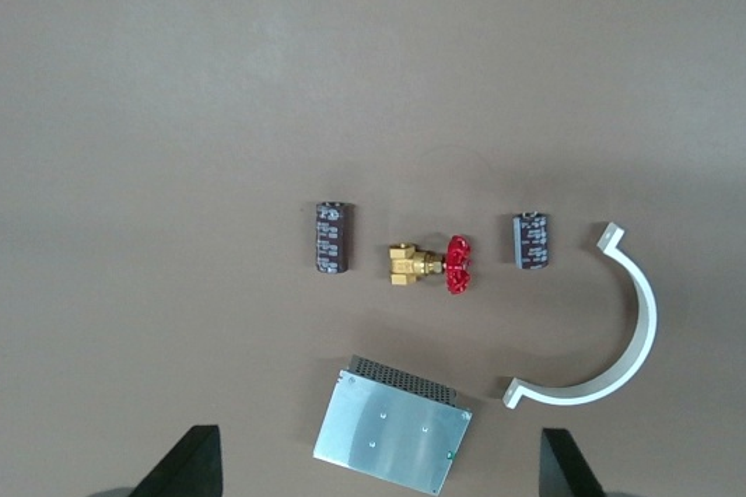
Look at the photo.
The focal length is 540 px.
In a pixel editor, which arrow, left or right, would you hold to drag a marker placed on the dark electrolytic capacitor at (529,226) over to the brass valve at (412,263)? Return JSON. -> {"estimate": "left"}
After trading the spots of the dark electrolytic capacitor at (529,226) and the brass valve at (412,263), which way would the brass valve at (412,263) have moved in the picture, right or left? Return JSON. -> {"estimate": "right"}
